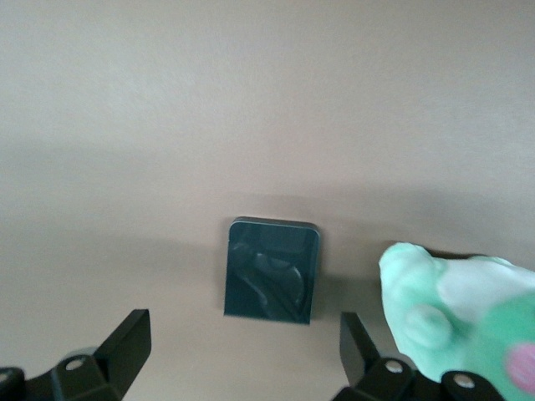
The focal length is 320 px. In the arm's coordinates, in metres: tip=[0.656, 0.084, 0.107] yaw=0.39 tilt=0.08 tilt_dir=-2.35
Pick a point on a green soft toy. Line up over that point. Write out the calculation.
Green soft toy: pixel (456, 313)
Going straight down, the gripper lands at: (263, 257)
Gap right in the image ≈ 0.109 m
Gap up in the image ≈ -0.001 m
Image right, in the arm's axes = (cos(yaw), sin(yaw)) = (cos(0.39), sin(0.39)) = (0.925, 0.380)
Image up, in the arm's axes = (-sin(yaw), cos(yaw)) = (-0.380, 0.925)
Move = gap right · image right + gap up · image up = 0.109 · (0.925, 0.380) + (-0.001) · (-0.380, 0.925) = (0.101, 0.040) m
Goal = tip + move = (0.656, 0.084) + (0.101, 0.040) = (0.757, 0.124) m
Length of the move = √(0.101² + 0.040²) = 0.109 m
Lined up before the move (within 0.02 m)? 0.109 ≥ 0.02, so no
